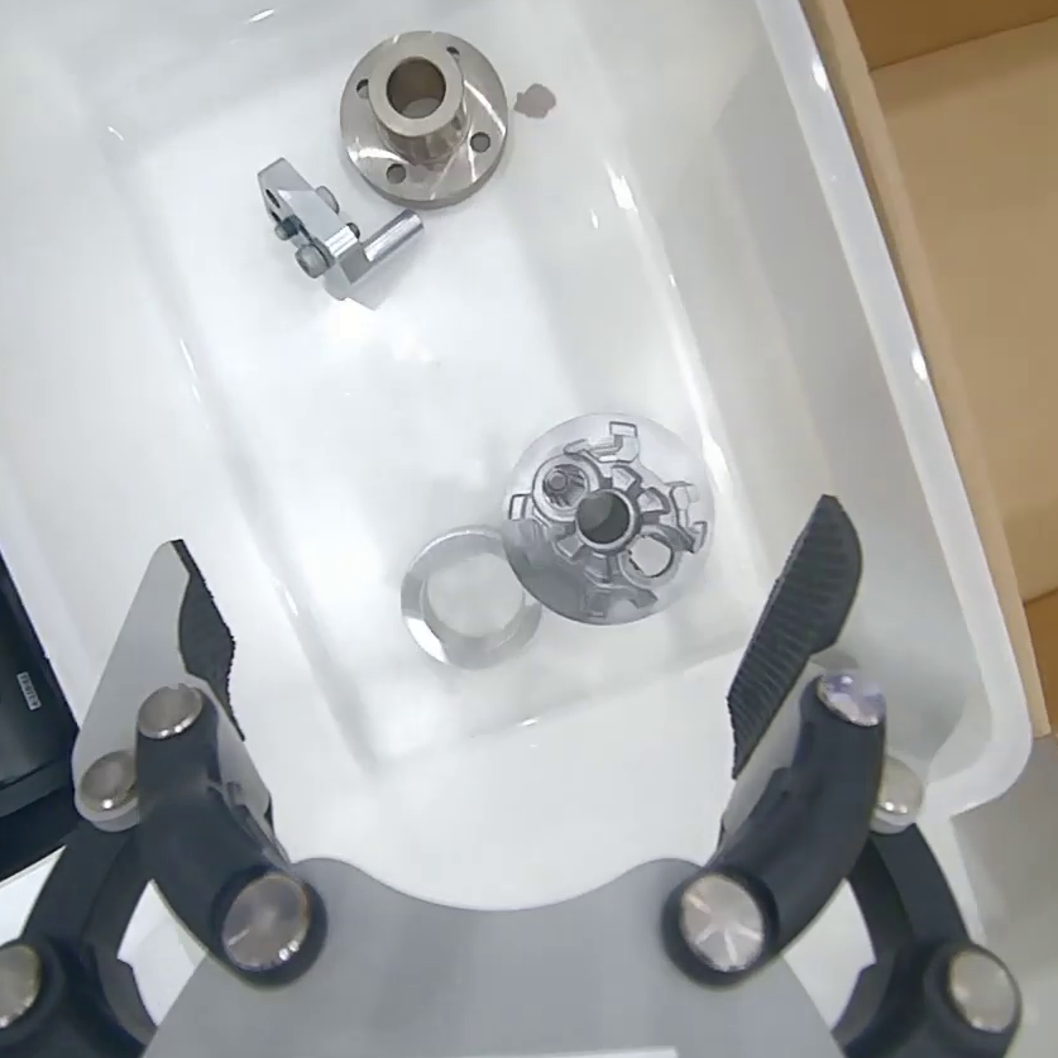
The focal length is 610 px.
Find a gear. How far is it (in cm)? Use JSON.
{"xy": [606, 534], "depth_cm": 17.0}
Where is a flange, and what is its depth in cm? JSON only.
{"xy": [421, 119], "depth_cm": 19.2}
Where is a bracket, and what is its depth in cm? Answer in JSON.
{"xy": [329, 238], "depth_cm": 19.6}
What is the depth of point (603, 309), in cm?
21.7
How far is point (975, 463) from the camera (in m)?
0.14
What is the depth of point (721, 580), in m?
0.22
